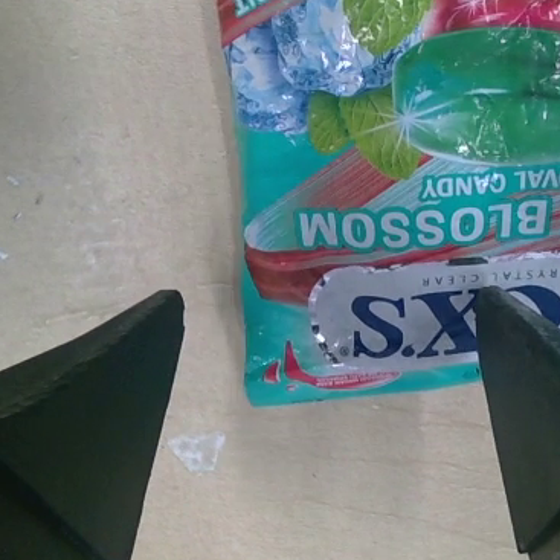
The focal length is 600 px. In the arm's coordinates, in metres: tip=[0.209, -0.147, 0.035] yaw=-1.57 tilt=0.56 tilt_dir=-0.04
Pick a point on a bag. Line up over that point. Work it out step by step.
Bag: pixel (478, 26)
Where the gripper would land: (329, 299)
Offset right in the image ~ 0.032 m
Offset up in the image ~ 0.066 m
Image right, in the arm's axes = (cos(yaw), sin(yaw)) = (cos(-1.57), sin(-1.57)) = (0.001, -1.000)
Image up, in the arm's axes = (-sin(yaw), cos(yaw)) = (1.000, 0.001)
Move = offset right * image right + offset up * image up = 0.032 * (0.001, -1.000) + 0.066 * (1.000, 0.001) = (0.066, -0.032) m
New position = tip + move = (0.209, -0.147) + (0.066, -0.032) = (0.275, -0.179) m
Distance to move = sqrt(0.066**2 + (-0.032)**2) = 0.073 m
Lined up to begin with (within 0.02 m)? 0.073 >= 0.02, so no
